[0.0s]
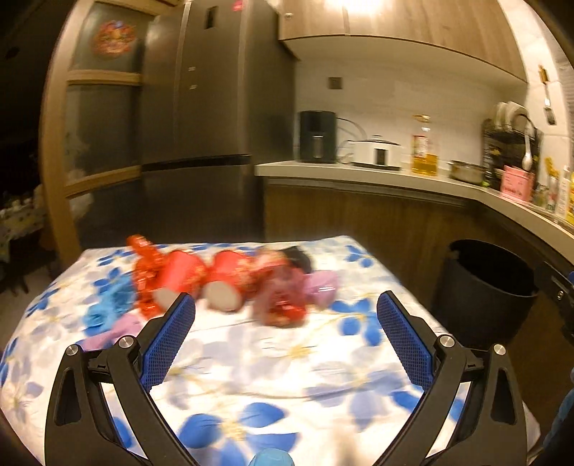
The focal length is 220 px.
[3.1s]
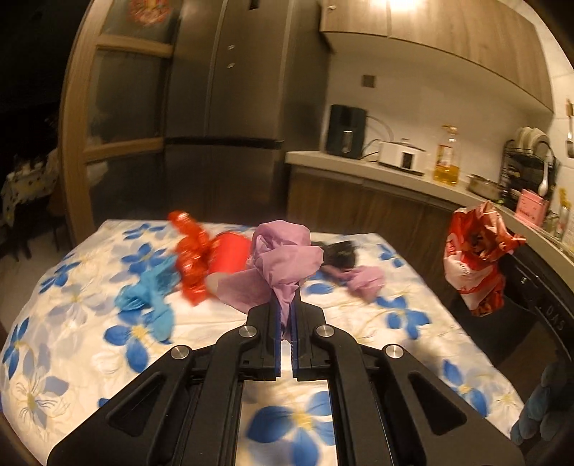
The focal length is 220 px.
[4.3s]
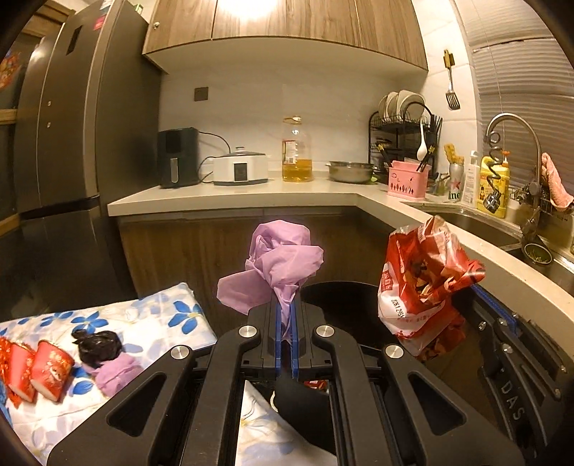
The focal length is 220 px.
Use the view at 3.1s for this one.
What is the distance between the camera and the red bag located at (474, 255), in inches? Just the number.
5.3
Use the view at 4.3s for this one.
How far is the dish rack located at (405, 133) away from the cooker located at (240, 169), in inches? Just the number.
36.8
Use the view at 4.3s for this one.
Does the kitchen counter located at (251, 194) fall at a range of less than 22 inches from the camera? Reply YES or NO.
NO.
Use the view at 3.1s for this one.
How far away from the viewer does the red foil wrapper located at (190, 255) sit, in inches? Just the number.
11.9
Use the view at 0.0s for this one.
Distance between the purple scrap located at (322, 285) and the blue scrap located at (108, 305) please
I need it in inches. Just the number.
12.0
